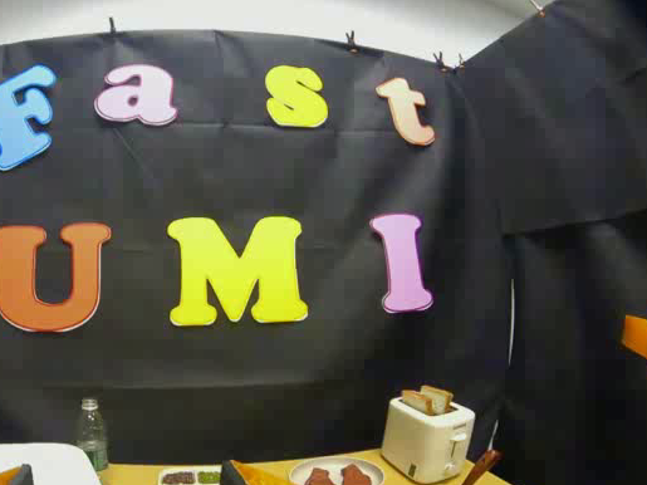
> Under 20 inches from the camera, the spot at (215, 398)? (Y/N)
N
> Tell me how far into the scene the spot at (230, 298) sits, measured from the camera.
36.5 inches
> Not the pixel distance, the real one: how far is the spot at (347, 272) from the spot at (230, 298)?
12.1 inches
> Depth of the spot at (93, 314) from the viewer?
31.2 inches
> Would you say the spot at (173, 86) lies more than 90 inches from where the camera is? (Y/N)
N
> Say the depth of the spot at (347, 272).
40.5 inches
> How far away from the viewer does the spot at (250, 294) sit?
37.2 inches
